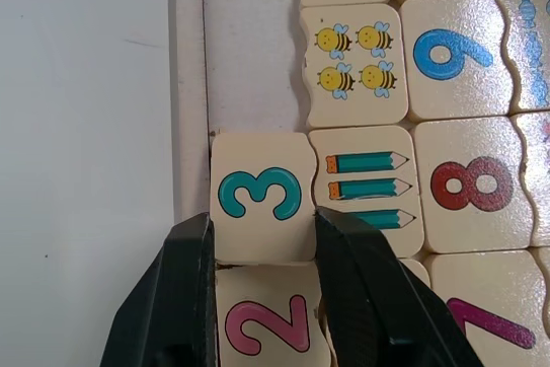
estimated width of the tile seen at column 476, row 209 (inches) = 1.0
